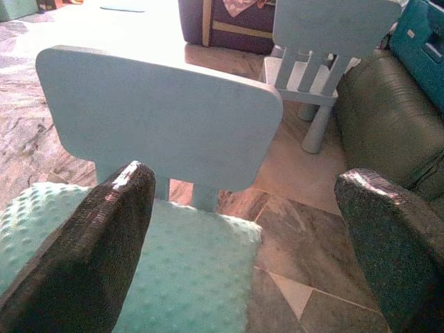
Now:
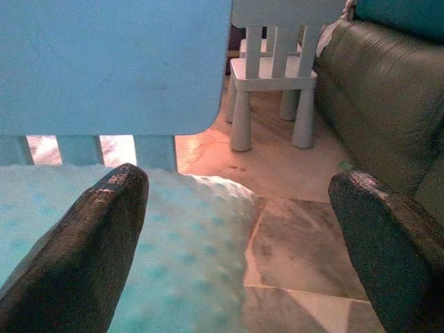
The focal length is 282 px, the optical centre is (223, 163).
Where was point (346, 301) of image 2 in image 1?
[309, 289]
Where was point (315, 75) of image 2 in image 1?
[336, 95]
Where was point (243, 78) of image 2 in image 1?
[273, 86]
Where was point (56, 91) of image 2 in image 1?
[152, 156]
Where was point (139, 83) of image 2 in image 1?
[205, 164]
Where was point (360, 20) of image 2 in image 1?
[391, 53]
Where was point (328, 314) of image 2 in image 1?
[294, 295]
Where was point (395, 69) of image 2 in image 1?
[398, 124]
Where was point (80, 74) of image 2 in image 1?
[170, 151]
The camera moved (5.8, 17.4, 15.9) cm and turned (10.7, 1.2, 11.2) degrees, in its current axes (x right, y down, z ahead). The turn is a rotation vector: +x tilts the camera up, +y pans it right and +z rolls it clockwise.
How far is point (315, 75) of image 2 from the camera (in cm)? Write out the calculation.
Match in image 1: (336, 95)
Lens distortion: small
With the camera's turn undone = (336, 95) rotated by (-10.7, -1.2, -11.2) degrees = (316, 130)
Parallax in y = 130 − 75 = 55 px
Pixels from centre = 130 − 163 = -33 px
Depth = (focal length × move down − pixels from centre × move ahead) / parallax = (282 × 17.4 − (-33) × 15.9) / 55 = (4906.8 − (-524.7)) / 55 = 5431.5 / 55 = 98.8 cm
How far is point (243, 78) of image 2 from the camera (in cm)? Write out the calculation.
Match in image 1: (273, 86)
Lens distortion: small
With the camera's turn undone = (273, 86) rotated by (-10.7, -1.2, -11.2) degrees = (255, 133)
Parallax in y = 133 − 78 = 55 px
Pixels from centre = 133 − 163 = -30 px
Depth = (focal length × move down − pixels from centre × move ahead) / parallax = (282 × 17.4 − (-30) × 15.9) / 55 = (4906.8 − (-477)) / 55 = 5383.8 / 55 = 97.9 cm
